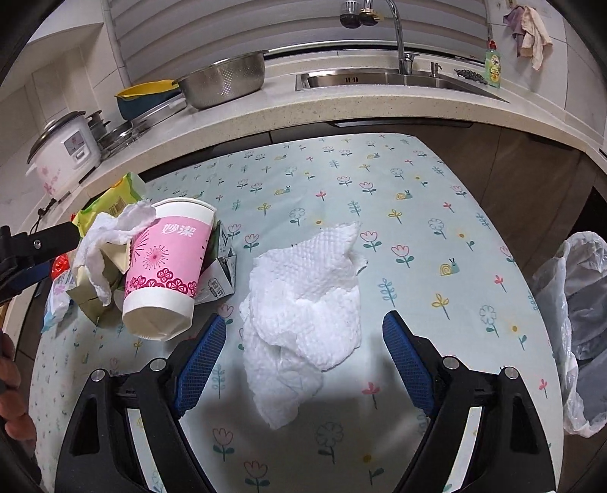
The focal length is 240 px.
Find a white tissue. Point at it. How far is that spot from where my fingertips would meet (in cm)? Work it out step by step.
Where the fingertips would meet: pixel (306, 319), depth ≈ 12.9 cm
White tissue: pixel (300, 308), depth ≈ 15.0 cm
Ahead = object depth − fingertip depth = 15.0 − 12.9 = 2.1 cm
Right of the fingertips ≈ -0.4 cm
Down from the fingertips ≈ -0.1 cm
Straight-line distance = √(ahead² + right² + down²) = √(2.1² + (-0.4)² + (-0.1)²) = 2.1 cm
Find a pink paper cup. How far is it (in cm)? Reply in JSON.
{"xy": [167, 254], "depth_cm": 12.1}
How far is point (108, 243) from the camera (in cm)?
11.9
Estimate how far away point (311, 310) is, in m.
0.15
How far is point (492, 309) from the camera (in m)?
0.13
